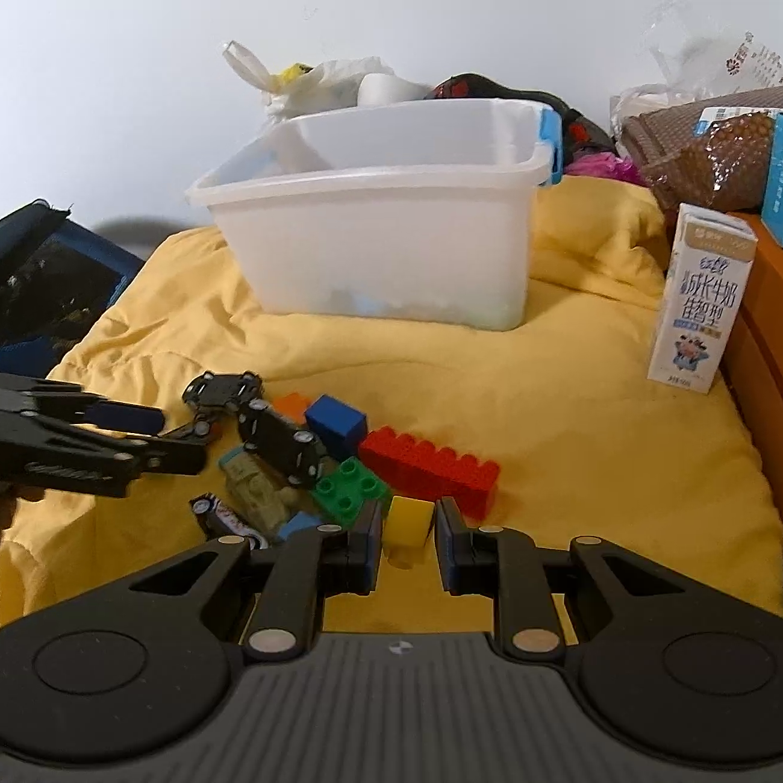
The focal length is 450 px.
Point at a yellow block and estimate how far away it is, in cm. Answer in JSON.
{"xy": [409, 521], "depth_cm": 12.4}
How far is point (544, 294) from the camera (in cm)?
35.5
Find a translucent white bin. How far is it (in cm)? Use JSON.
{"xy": [376, 265], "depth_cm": 31.7}
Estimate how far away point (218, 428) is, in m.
0.281
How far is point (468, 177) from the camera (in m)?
0.229
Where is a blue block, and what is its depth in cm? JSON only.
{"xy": [335, 424], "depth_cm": 23.9}
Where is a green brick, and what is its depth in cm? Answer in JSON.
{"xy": [349, 491], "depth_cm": 22.0}
